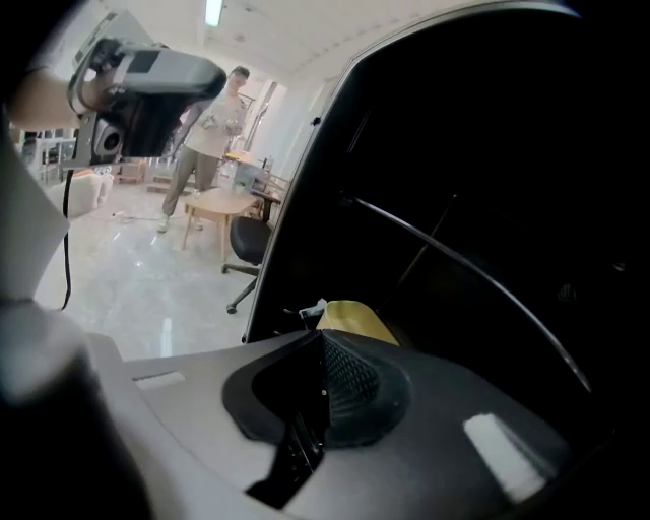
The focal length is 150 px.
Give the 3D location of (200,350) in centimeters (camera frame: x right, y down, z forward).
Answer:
(-60.4, 46.6, 56.7)

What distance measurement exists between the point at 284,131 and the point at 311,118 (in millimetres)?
466

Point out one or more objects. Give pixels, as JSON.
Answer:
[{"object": "person", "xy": [208, 132]}, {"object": "container", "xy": [350, 316]}]

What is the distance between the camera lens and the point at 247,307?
94.3 centimetres

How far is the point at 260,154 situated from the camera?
265.4 centimetres

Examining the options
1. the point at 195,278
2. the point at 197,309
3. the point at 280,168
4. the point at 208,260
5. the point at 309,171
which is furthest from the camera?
the point at 280,168

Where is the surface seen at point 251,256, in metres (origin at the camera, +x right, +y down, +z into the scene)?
(-0.354, 0.001, 0.717)

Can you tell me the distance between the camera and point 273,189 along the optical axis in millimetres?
1971

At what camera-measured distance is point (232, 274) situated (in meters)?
1.117

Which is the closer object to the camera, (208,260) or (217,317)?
(217,317)

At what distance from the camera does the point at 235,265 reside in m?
1.117

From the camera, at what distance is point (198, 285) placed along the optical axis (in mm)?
874

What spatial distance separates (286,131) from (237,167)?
0.929 metres

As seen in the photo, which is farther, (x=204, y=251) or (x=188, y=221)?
(x=204, y=251)

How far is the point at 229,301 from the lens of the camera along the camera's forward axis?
35.83 inches

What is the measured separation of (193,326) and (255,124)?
763.3 cm

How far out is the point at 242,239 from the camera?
2.443ft

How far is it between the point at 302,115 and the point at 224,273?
8.046 feet
